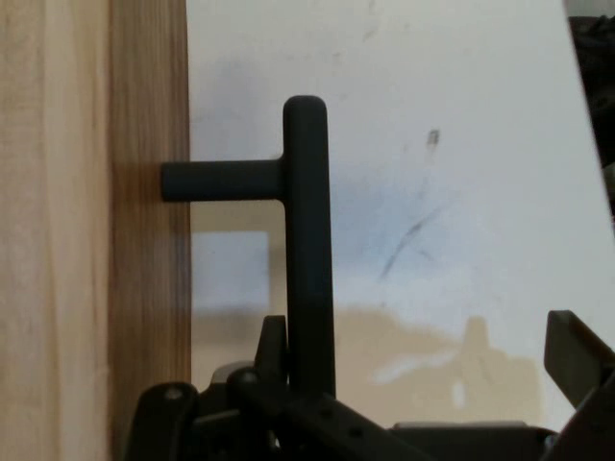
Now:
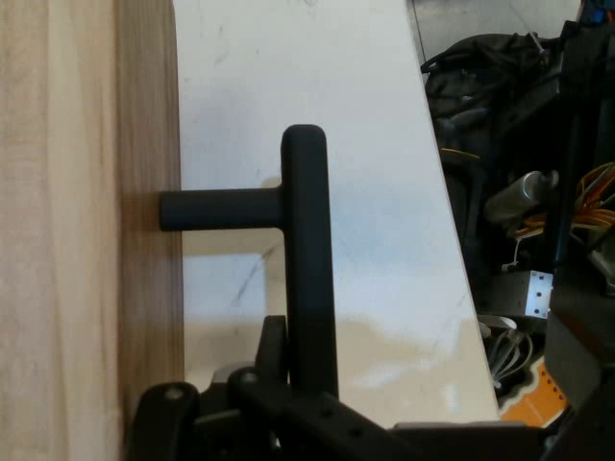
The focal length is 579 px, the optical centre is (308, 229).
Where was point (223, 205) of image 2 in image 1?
moved
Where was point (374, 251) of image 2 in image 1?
[525, 224]
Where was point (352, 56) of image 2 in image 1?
[501, 27]
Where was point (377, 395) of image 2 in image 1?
[529, 367]
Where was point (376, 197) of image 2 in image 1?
[527, 170]
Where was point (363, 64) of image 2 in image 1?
[513, 36]
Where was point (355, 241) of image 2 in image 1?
[505, 214]
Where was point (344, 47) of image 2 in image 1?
[493, 19]
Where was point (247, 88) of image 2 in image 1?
[396, 61]
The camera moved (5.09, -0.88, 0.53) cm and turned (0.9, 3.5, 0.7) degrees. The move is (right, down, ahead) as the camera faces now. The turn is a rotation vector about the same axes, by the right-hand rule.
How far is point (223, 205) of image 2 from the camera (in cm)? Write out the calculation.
Match in image 1: it moved, so can't triangulate
Depth by eye: about 17.0 cm
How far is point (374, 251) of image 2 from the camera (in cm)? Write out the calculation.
Match in image 1: (525, 224)
Lens distortion: small
Without the rotation = (525, 224) rotated by (-0.9, -3.5, -0.7) degrees = (485, 231)
Shift in x = 485 - 374 = 111 px
Pixels from centre = 485 - 308 = 177 px
Depth = (focal length * move right - pixels from centre * move ahead) / shift = (579 * 5.09 - 177 * 0.53) / 111 = (2947.11 - 93.81) / 111 = 2853.3 / 111 = 25.7 cm
